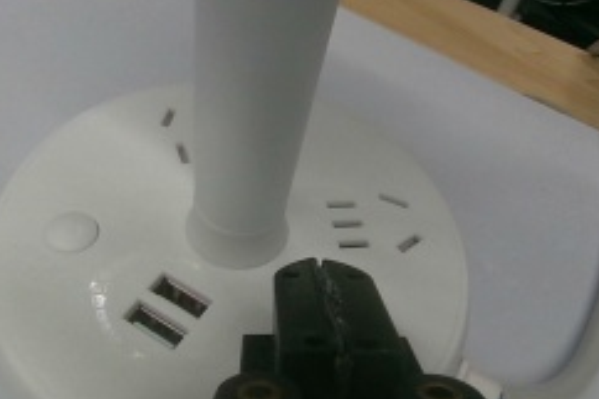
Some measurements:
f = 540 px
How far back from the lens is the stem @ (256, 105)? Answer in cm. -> about 8.8 cm
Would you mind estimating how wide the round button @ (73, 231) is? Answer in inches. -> about 0.5 in
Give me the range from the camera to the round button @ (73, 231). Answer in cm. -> about 12.4 cm
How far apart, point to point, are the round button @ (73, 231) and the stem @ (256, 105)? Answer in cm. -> about 5.9 cm
